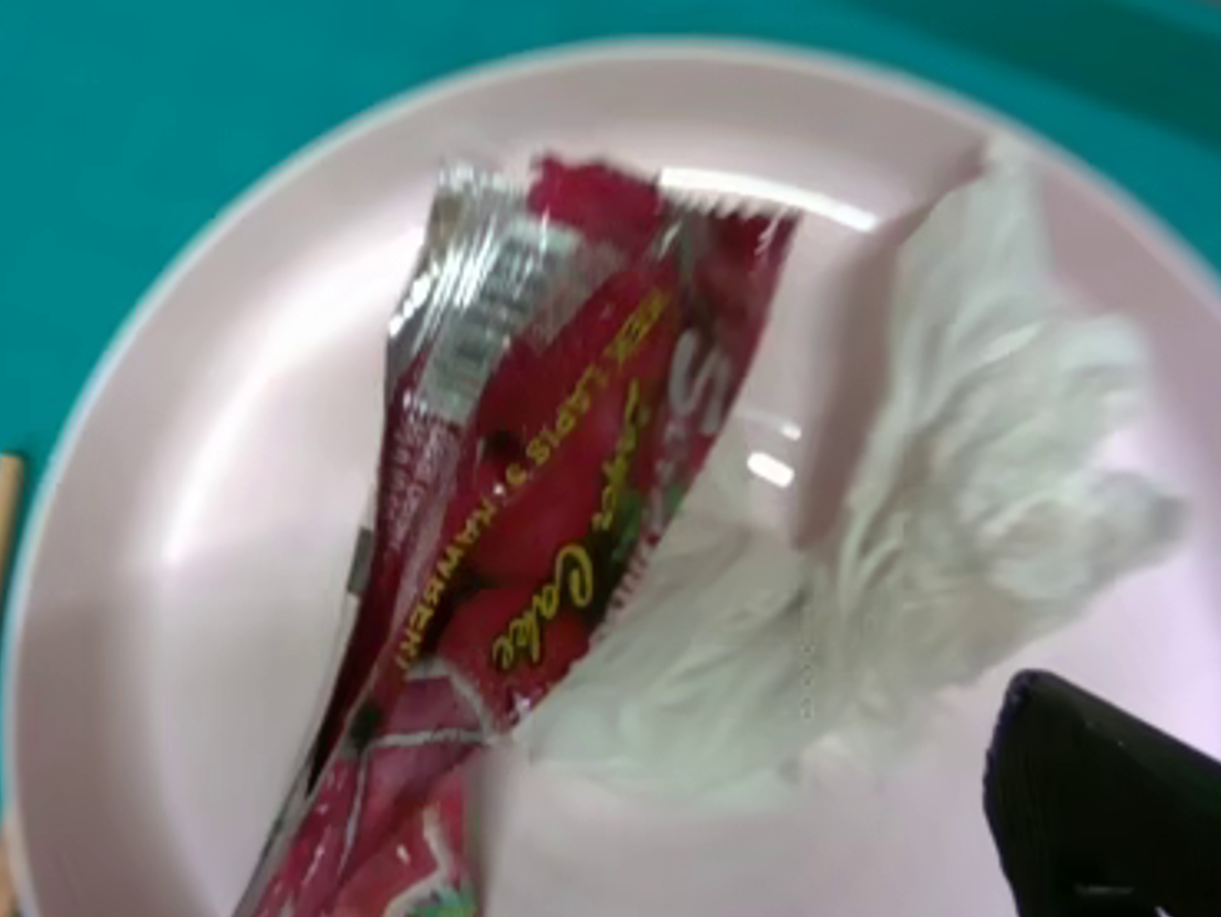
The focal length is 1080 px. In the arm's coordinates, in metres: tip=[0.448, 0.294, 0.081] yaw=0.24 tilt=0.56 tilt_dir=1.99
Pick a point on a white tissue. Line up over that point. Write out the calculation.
White tissue: pixel (779, 653)
Going straight down, the gripper lands at: (510, 643)
Error right in the image ≈ 0.038 m
Error up in the image ≈ -0.004 m
Image right, in the arm's axes = (cos(yaw), sin(yaw)) = (cos(0.24), sin(0.24)) = (0.971, 0.238)
Image up, in the arm's axes = (-sin(yaw), cos(yaw)) = (-0.238, 0.971)
Move = error right × image right + error up × image up = 0.038 × (0.971, 0.238) + (-0.004) × (-0.238, 0.971) = (0.038, 0.005) m
Target = tip + move = (0.448, 0.294) + (0.038, 0.005) = (0.486, 0.299) m
Length of the move = √(0.038² + 0.005²) = 0.038 m
Already lined up (within 0.02 m)? 0.038 ≥ 0.02, so no
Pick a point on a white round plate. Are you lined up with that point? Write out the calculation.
White round plate: pixel (183, 567)
Going straight down, the gripper lands at: (510, 643)
Error right in the image ≈ -0.054 m
Error up in the image ≈ 0.007 m
Image right, in the arm's axes = (cos(yaw), sin(yaw)) = (cos(0.24), sin(0.24)) = (0.971, 0.238)
Image up, in the arm's axes = (-sin(yaw), cos(yaw)) = (-0.238, 0.971)
Move = error right × image right + error up × image up = -0.054 × (0.971, 0.238) + 0.007 × (-0.238, 0.971) = (-0.054, -0.006) m
Target = tip + move = (0.448, 0.294) + (-0.054, -0.006) = (0.394, 0.288) m
Length of the move = √((-0.054)² + (-0.006)²) = 0.054 m
Lined up (within 0.02 m)? 0.054 ≥ 0.02, so no
